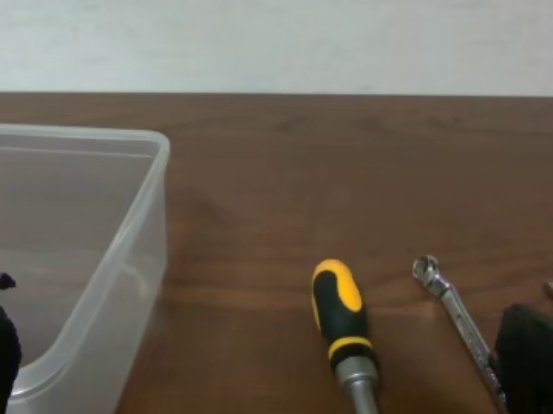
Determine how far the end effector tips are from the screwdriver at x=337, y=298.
around 20.5 centimeters
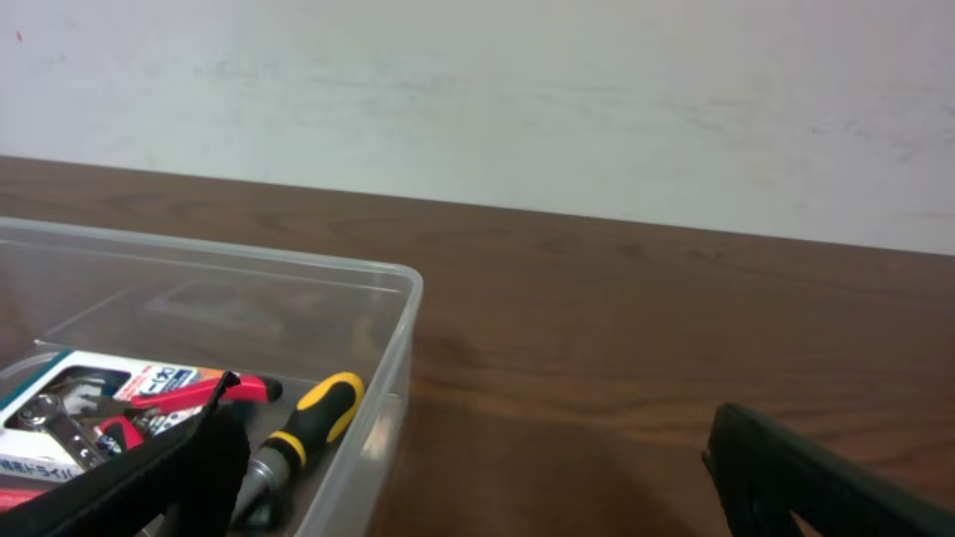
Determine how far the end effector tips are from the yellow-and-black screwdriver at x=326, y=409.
around 21.0 centimeters
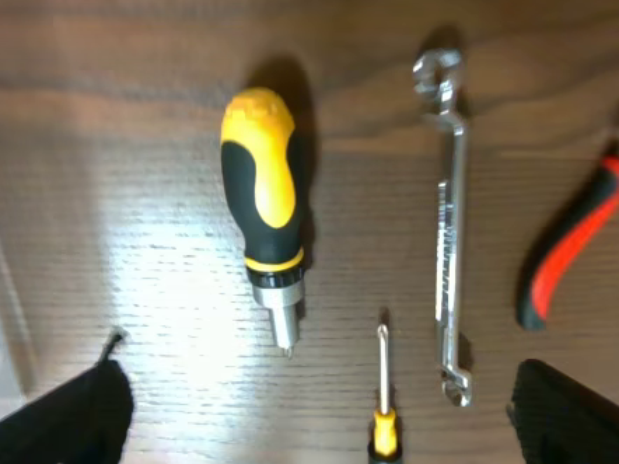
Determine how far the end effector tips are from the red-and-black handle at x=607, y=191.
around 15.7 centimeters
